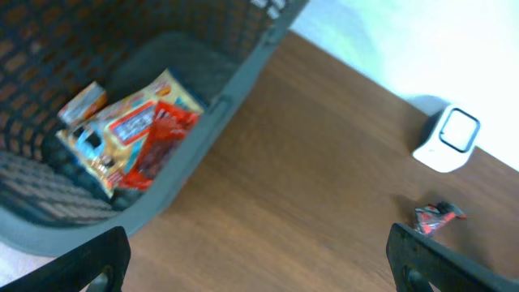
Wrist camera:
> Operator question: is the snack bag near (105,140) on the right of the gripper? Answer yes or no.
No.
> Approach-axis distance from fingertips to the snack bag near (105,140), please. In cm, please. Round it. Number only.
30
